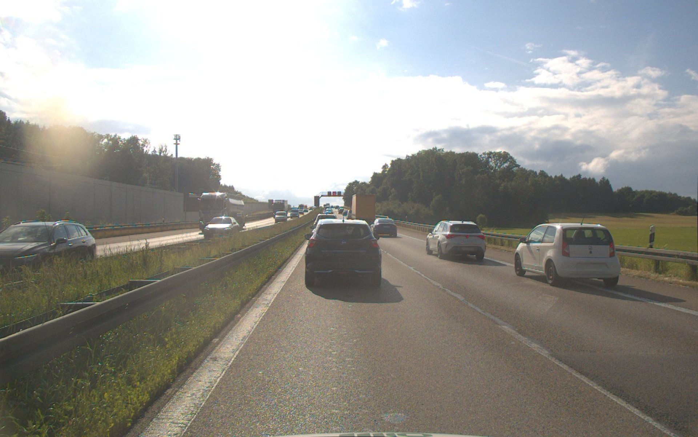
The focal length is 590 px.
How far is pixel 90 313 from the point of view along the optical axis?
545 centimetres

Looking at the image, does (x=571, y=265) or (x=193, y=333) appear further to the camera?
(x=571, y=265)

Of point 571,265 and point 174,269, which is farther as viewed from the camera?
point 571,265

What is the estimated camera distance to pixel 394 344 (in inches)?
284

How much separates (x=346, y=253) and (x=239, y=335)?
5.38 meters

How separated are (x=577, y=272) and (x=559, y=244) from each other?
0.77 m

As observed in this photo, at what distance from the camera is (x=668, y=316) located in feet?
31.5

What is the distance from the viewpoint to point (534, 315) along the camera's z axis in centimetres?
953

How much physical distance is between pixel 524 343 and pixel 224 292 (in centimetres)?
475

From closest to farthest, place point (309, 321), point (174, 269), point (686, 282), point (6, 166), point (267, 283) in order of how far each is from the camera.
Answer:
point (309, 321) < point (174, 269) < point (267, 283) < point (686, 282) < point (6, 166)

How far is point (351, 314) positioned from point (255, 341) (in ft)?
7.94

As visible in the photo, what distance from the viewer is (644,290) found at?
43.8ft

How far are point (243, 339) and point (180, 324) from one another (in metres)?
0.81

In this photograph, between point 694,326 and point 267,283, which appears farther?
point 267,283

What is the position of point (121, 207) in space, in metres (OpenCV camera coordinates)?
(-28.03, -0.82, 70.66)

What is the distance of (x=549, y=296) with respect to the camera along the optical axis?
12.0 metres

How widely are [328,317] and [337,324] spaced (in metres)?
0.59

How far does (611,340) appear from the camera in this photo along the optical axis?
7607 mm

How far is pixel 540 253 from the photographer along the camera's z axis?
1514 cm

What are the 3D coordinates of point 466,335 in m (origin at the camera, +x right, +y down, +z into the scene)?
(1.47, 1.52, 7.77)

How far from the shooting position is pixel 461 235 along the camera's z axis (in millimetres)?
21971

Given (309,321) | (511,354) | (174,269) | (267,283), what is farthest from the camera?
(267,283)

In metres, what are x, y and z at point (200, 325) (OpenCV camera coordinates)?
(-1.94, 1.31, 7.37)
